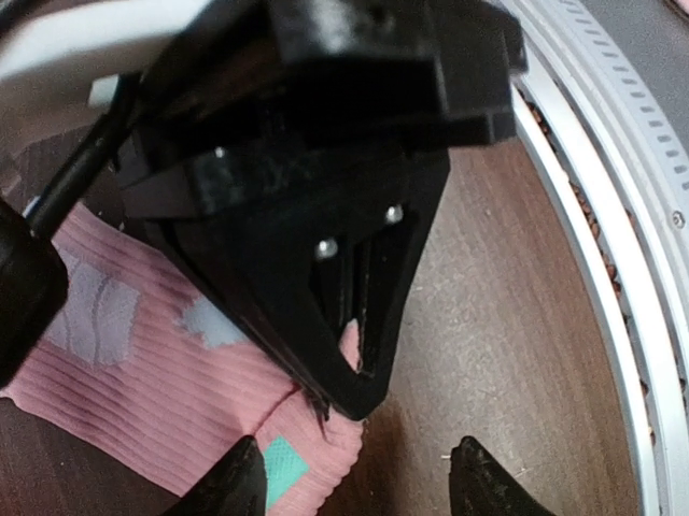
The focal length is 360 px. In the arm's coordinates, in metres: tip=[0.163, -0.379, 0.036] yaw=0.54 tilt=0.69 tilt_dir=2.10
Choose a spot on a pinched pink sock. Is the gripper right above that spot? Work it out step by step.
Pinched pink sock: pixel (140, 368)
Going straight down, the gripper lands at: (357, 442)
Gap right in the picture: about -0.081 m
Gap up in the picture: about 0.021 m
Picture right, in the arm's axes = (cos(yaw), sin(yaw)) = (cos(0.54), sin(0.54)) = (0.858, 0.514)
Picture up, in the arm's axes = (-sin(yaw), cos(yaw)) = (-0.514, 0.858)
Move = gap right * picture right + gap up * picture up = -0.081 * (0.858, 0.514) + 0.021 * (-0.514, 0.858) = (-0.080, -0.024) m
New position = tip + move = (0.163, -0.379) + (-0.080, -0.024) = (0.083, -0.403) m
Length of the move = sqrt((-0.080)^2 + (-0.024)^2) = 0.084 m
Lined up (within 0.02 m)? 0.084 >= 0.02, so no
